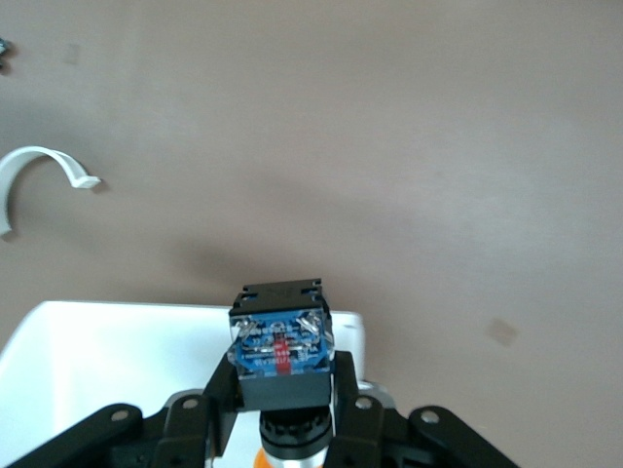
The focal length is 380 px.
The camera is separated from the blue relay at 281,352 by 5 inches.
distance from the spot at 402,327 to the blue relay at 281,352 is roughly 14 inches
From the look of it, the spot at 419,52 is 18 inches from the camera.
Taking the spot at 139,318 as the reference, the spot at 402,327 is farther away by 5 inches.
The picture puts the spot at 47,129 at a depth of 22 inches.
